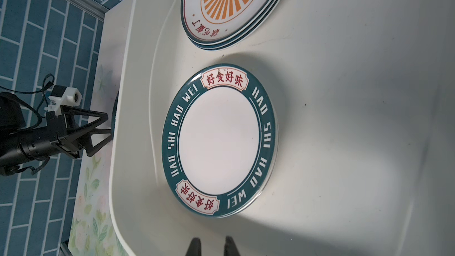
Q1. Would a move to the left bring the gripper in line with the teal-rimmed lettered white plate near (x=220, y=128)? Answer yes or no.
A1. No

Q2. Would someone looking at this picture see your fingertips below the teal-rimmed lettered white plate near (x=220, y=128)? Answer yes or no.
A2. Yes

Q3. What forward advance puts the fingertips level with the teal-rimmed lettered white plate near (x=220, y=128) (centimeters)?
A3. 16.7 cm

